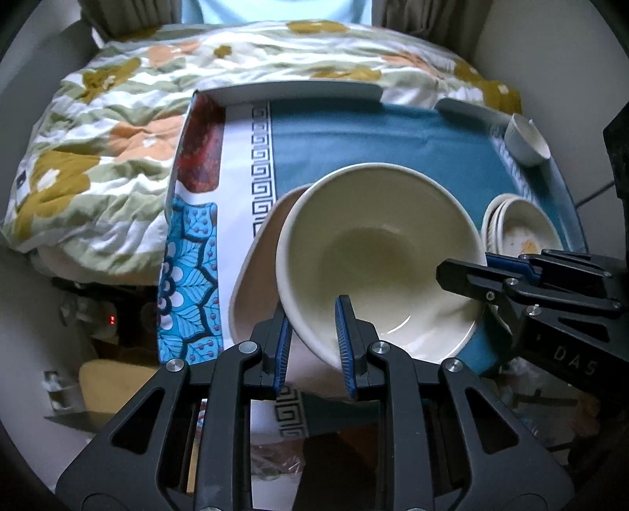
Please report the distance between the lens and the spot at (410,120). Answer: roughly 31.7 cm
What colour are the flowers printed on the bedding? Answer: They are mustard yellow and peachy orange.
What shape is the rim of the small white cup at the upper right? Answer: The rim is round.
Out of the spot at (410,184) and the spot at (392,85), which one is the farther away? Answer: the spot at (392,85)
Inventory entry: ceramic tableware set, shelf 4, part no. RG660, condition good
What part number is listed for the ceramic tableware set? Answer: RG660
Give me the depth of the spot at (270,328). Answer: roughly 9.2 cm
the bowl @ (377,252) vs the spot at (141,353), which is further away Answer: the spot at (141,353)
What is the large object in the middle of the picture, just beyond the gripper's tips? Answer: It is a large, deep bowl.
